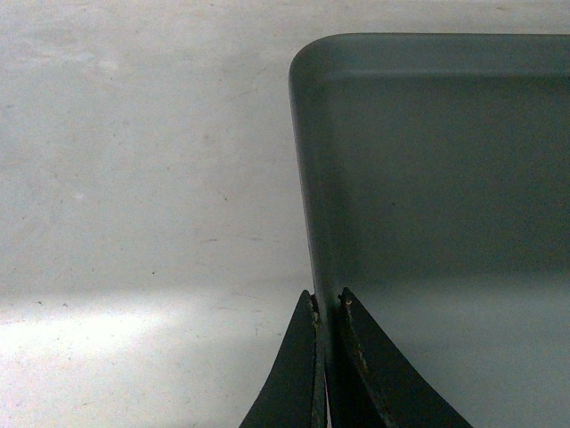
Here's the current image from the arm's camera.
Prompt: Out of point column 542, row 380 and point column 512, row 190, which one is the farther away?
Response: point column 512, row 190

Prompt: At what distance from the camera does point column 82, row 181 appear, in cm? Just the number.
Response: 14.2

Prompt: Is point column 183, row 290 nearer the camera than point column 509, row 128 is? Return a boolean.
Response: true

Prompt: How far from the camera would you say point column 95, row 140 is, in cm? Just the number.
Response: 15.4

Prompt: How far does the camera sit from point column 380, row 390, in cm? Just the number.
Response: 6.5

